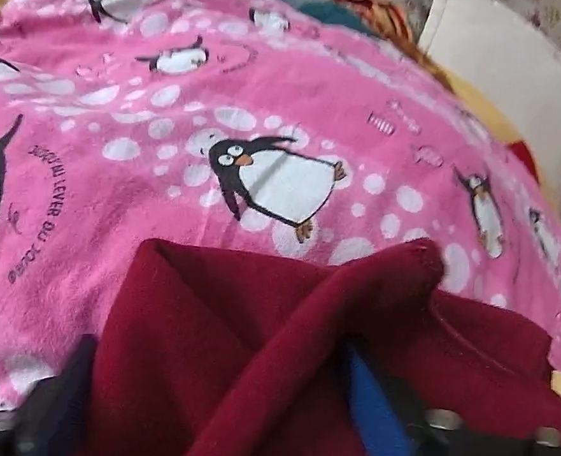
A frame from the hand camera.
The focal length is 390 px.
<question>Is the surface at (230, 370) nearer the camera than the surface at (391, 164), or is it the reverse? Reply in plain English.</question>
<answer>In the depth comparison of the surface at (230, 370) and the surface at (391, 164), the closer one is the surface at (230, 370).</answer>
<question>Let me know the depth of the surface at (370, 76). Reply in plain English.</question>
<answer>The surface at (370, 76) has a depth from the camera of 21 centimeters.</answer>
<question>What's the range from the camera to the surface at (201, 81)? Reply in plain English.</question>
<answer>Looking through the camera, the surface at (201, 81) is about 18 centimeters away.</answer>
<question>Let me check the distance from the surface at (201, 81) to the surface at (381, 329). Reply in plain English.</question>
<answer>The distance of the surface at (201, 81) from the surface at (381, 329) is about 14 centimeters.</answer>
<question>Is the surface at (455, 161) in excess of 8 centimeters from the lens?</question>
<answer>Yes.</answer>
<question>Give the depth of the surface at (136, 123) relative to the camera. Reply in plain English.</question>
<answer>Looking through the camera, the surface at (136, 123) is about 15 centimeters away.</answer>
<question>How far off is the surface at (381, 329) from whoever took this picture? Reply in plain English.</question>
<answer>The photo places the surface at (381, 329) at a depth of 13 centimeters.</answer>
